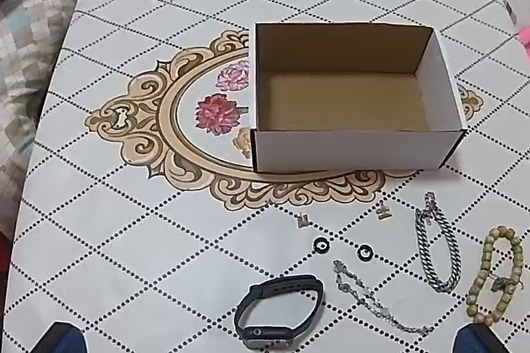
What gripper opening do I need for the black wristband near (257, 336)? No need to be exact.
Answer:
68 mm.
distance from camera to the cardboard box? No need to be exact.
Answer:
429 mm.
